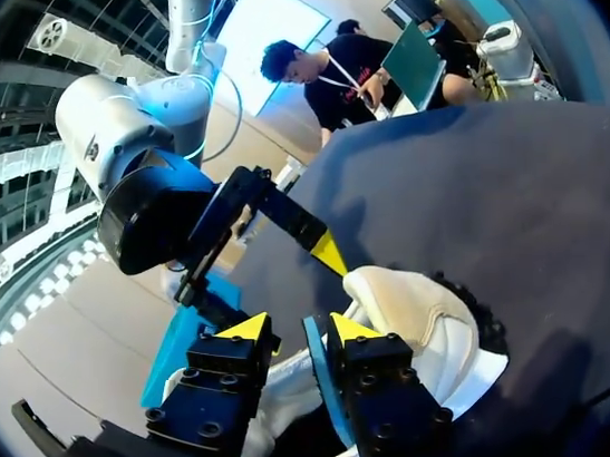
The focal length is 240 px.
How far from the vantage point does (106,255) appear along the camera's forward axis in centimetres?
185.4

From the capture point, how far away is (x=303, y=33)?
3.966ft

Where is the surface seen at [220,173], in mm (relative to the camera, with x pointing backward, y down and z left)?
(-2141, -534, 820)

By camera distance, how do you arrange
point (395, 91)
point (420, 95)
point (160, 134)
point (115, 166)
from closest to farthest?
1. point (115, 166)
2. point (160, 134)
3. point (420, 95)
4. point (395, 91)

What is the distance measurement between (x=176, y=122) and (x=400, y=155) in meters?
0.35

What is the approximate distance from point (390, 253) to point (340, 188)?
280 millimetres

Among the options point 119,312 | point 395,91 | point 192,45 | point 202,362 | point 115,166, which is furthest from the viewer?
point 119,312

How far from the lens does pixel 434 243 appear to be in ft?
0.72

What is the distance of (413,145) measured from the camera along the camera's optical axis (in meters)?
0.36

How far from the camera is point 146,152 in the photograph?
147 millimetres

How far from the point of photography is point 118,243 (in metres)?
0.10

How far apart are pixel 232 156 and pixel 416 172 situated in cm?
207.0

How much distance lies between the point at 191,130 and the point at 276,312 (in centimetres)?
34.3

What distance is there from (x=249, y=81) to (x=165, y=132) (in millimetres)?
1799

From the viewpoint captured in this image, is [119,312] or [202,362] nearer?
[202,362]

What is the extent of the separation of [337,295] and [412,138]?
0.30 m

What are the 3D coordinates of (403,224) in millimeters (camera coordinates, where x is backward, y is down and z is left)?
(-280, -5, -124)

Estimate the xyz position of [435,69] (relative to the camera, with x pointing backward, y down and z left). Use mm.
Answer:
(-697, -650, -543)

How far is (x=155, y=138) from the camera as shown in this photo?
0.17 m

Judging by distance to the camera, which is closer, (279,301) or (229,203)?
(229,203)

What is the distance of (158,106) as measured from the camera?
0.21 m

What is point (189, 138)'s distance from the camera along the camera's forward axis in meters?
0.27

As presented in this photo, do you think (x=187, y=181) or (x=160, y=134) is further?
(x=160, y=134)
